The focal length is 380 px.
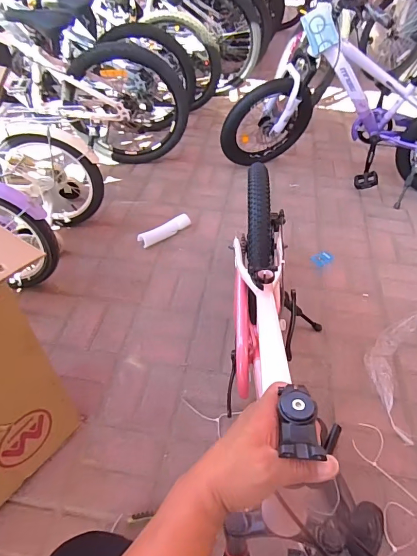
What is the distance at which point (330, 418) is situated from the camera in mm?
985

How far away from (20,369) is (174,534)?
1.727 feet

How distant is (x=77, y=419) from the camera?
3.040 feet

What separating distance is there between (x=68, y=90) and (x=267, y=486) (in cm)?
161.5

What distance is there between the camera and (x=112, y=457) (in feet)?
2.965

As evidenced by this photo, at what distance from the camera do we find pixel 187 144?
2003mm

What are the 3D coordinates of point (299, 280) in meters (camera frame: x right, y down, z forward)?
(0.322, 0.008, 1.351)

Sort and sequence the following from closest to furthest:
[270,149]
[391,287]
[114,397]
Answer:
[114,397] < [391,287] < [270,149]

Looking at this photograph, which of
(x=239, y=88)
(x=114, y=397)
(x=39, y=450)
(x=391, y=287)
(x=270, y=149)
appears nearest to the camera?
(x=39, y=450)

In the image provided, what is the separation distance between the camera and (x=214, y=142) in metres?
1.984

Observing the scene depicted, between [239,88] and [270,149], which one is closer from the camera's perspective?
[270,149]

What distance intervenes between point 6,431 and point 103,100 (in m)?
1.299

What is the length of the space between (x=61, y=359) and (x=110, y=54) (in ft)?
3.806

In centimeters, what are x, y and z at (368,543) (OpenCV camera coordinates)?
(31.2, 51.9, 74.9)

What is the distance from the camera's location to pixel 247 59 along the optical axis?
7.116 ft

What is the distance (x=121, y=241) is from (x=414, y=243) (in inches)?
44.55

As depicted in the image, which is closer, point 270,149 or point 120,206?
point 120,206

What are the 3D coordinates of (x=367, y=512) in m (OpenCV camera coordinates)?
(0.322, 0.475, 0.775)

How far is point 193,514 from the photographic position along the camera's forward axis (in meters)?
0.326

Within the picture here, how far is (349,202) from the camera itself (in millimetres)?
1654

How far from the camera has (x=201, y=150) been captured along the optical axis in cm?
194.7

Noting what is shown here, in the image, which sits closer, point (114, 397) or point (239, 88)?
point (114, 397)

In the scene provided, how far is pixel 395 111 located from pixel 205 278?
3.377ft
